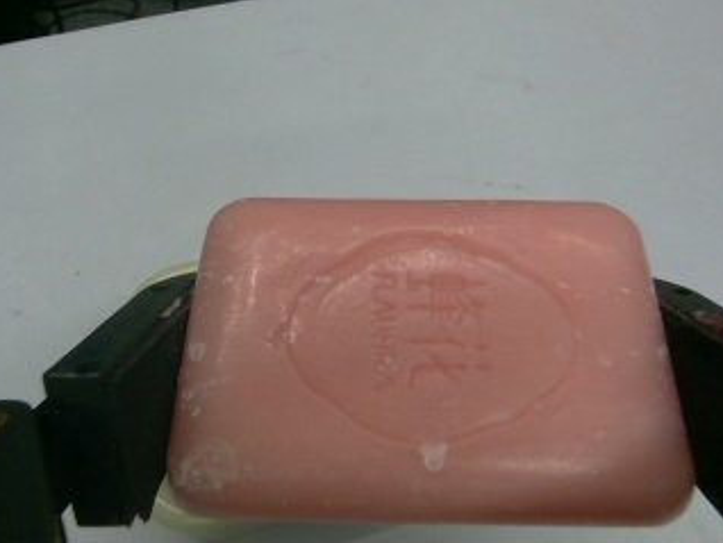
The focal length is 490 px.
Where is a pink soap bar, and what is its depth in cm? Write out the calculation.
Location: (426, 371)
Opposite edges: (186, 359), (670, 364)
Apparent size = sqrt((670 - 186)^2 + (364 - 359)^2) = 484 px
Real size: about 7.3 cm
Distance = focal length * real size / apparent size = 490 * 7.3 / 484 = 7.4 cm
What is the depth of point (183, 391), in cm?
7.4
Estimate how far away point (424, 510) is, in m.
0.067
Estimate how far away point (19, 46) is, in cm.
27.0
